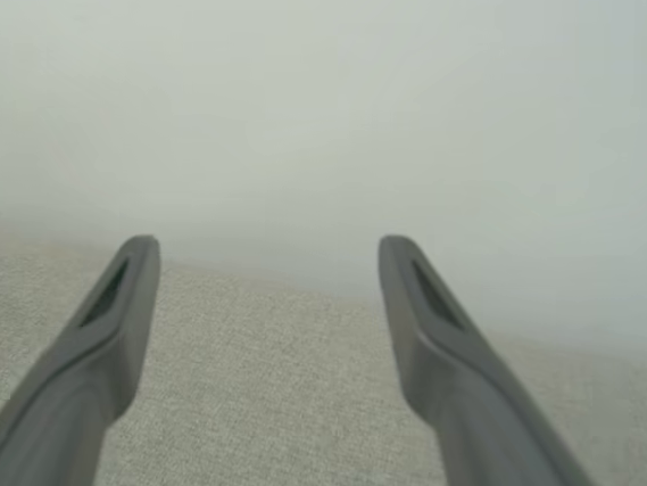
From the viewpoint of this photo, the surface at (192,74) is 21 inches away.
The segment joining the surface at (64,75) and the surface at (259,192) has a length of 10 inches.
The vector from the surface at (192,74) to the surface at (338,451) has a length of 15 inches.
